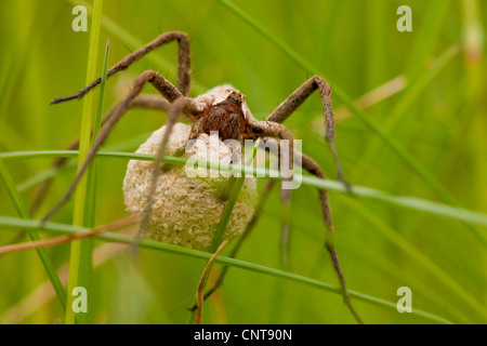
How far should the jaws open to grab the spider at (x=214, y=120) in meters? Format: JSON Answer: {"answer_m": 0.02}
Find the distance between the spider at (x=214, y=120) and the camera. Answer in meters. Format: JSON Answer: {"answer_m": 0.06}
